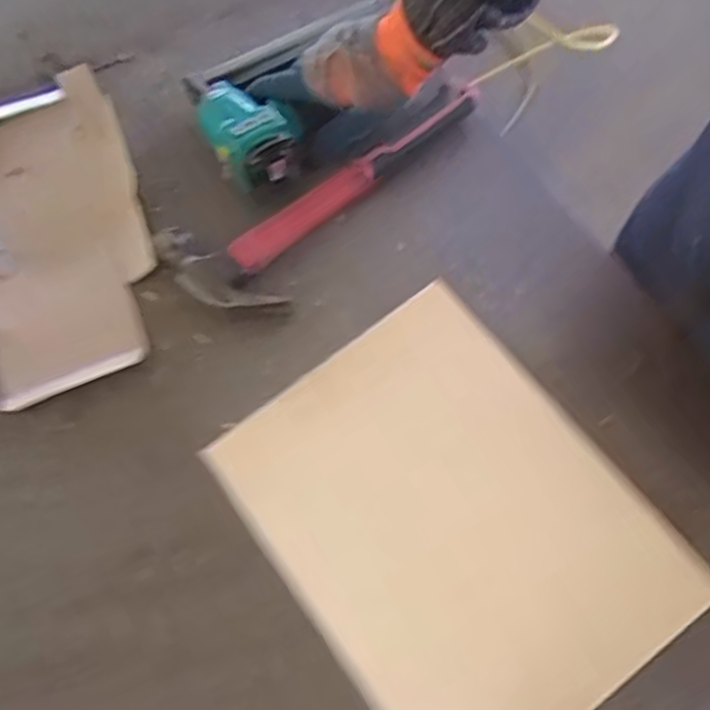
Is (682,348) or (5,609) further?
(682,348)

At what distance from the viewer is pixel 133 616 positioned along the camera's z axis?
1.665 feet

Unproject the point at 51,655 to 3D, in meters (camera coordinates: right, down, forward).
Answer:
(-0.214, 0.212, 0.498)

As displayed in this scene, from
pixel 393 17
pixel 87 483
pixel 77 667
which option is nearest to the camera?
pixel 77 667

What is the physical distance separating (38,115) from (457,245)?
0.413m

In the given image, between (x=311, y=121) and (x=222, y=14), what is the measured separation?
0.240 metres

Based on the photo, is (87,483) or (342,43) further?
(342,43)

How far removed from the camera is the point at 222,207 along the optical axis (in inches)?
24.57

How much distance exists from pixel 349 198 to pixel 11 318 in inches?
12.11

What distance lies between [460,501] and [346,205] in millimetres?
276

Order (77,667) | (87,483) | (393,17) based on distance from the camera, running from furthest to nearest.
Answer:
(393,17) → (87,483) → (77,667)

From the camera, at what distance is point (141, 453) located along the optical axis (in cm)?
55.3

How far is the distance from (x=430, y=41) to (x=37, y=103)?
0.373 metres

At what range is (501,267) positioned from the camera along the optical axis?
1.978ft

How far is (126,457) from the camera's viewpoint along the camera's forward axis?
55.3cm

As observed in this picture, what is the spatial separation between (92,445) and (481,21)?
0.452 meters

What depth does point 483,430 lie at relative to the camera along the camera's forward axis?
1.801 feet

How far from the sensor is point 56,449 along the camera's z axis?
55.3 centimetres

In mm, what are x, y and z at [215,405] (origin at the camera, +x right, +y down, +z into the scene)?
(-113, 41, 570)

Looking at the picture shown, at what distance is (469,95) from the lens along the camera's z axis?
665 mm

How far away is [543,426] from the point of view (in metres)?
0.550

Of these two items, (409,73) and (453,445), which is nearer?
(453,445)

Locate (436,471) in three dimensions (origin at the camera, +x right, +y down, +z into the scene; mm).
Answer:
(63, 90, 543)
